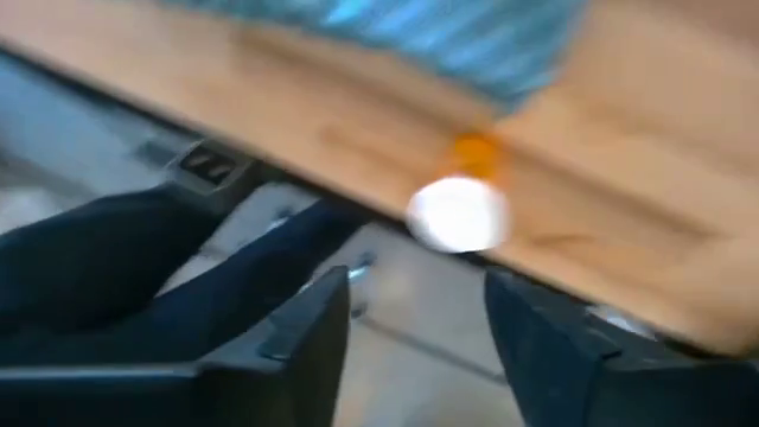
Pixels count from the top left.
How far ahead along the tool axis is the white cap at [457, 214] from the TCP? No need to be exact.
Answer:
roughly 10 cm
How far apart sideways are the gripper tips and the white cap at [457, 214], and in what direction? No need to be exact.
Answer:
3 cm right
